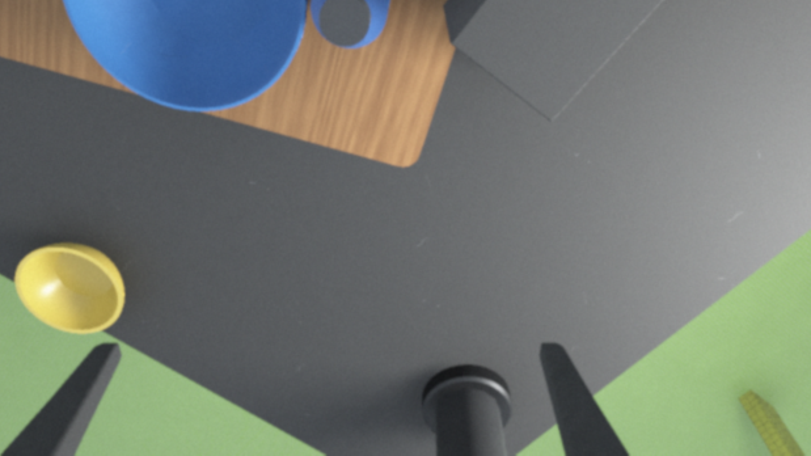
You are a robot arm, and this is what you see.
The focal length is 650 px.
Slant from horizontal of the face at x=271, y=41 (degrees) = 46
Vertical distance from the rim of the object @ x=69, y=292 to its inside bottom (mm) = 30
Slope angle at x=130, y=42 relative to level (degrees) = 57
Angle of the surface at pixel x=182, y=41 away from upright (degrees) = 55
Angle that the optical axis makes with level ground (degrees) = 60
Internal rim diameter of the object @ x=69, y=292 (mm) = 83
